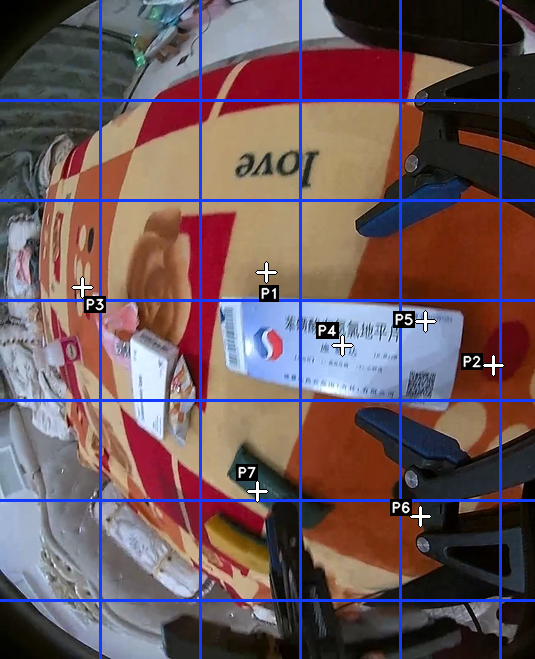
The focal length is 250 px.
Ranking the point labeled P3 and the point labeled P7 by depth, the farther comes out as the point labeled P3.
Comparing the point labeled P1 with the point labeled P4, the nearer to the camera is the point labeled P4.
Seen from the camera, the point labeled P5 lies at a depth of 0.09 m.
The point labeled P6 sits 0.13 m from the camera.
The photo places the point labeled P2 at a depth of 0.10 m.
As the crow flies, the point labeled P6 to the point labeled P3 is 0.49 m.
